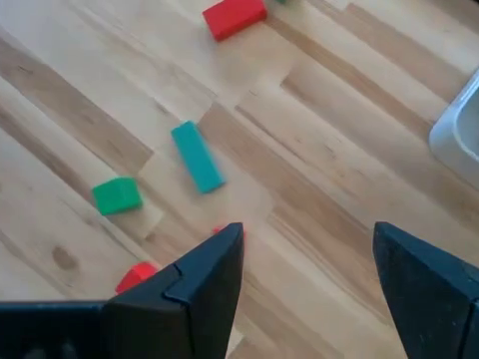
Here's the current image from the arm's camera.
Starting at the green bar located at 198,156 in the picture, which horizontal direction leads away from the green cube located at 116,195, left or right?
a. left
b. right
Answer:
b
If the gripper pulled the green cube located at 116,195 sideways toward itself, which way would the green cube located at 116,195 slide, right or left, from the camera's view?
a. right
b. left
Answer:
a
